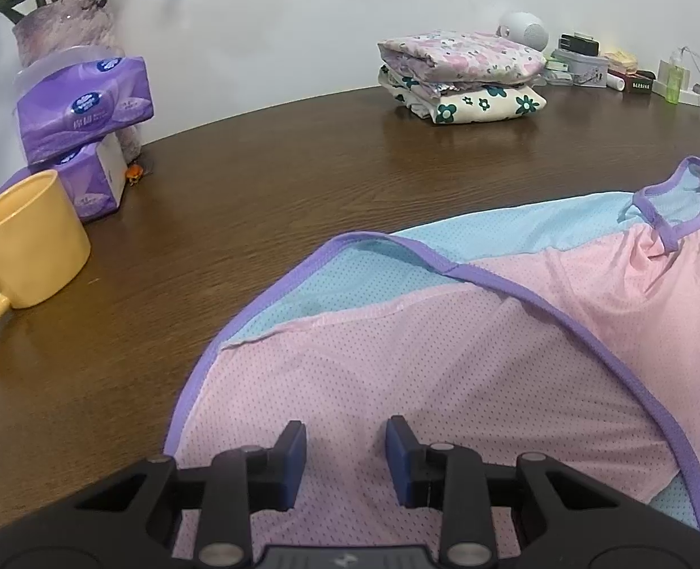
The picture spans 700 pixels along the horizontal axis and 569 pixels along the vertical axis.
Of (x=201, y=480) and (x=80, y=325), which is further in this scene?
(x=80, y=325)

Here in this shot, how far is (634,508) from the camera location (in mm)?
58

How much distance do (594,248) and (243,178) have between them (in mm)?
305

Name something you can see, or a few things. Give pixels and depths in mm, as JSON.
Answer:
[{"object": "brown wooden table", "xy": [233, 177], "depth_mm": 384}, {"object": "yellow mug", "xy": [25, 250], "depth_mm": 243}, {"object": "flower vase", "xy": [63, 29], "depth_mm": 320}]

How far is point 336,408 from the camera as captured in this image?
0.177 metres

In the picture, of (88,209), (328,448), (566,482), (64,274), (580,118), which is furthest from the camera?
(580,118)

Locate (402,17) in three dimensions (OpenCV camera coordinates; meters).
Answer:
(0.084, -0.431, 0.571)

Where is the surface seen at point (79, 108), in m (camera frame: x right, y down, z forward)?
(-0.241, -0.166, 0.297)

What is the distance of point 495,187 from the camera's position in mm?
327

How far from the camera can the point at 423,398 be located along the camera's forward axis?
0.178m

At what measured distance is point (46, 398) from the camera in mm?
195

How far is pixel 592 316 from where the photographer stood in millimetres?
205

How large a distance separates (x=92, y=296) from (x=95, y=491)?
24.0 cm

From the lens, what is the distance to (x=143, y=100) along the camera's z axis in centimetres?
34.7

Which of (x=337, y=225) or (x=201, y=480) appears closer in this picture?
(x=201, y=480)

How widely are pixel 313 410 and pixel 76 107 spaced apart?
1.113ft

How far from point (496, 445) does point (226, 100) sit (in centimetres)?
58.7

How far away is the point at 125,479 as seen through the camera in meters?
0.075
